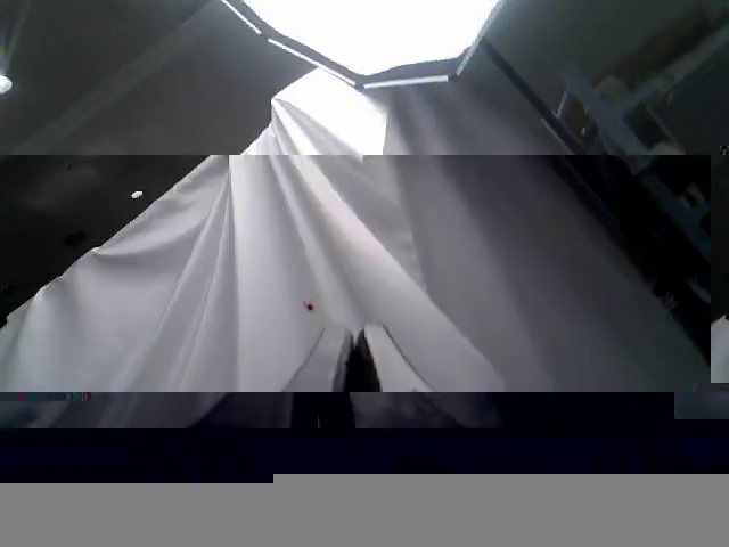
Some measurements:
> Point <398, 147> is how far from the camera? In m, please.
It's 1.064 m away.
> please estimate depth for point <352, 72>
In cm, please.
It's about 112.6 cm away.
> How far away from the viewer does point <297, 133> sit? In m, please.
Maybe 1.046 m.
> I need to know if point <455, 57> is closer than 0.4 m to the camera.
no
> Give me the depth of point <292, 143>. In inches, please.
It's about 40.9 in away.
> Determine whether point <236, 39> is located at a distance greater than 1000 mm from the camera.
yes
